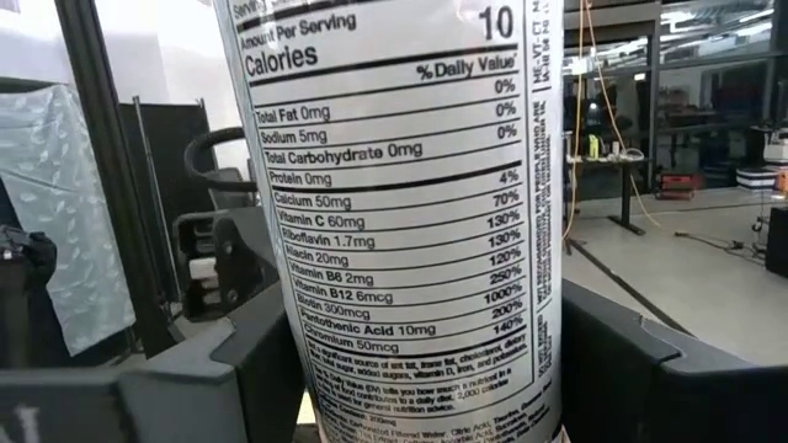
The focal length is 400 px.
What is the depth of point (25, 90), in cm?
202.1
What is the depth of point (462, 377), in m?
0.067
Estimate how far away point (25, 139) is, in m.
1.885
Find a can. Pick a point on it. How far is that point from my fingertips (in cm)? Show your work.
Where the fingertips would meet: at (430, 286), depth ≈ 10.9 cm
Can: at (398, 91), depth ≈ 5.4 cm
Ahead = object depth - fingertip depth = 5.4 - 10.9 = -5.5 cm
Right of the fingertips ≈ -1.0 cm
Down from the fingertips ≈ -3.6 cm
Distance = sqrt(ahead^2 + right^2 + down^2) = sqrt((-5.5)^2 + (-1.0)^2 + (-3.6)^2) = 6.6 cm
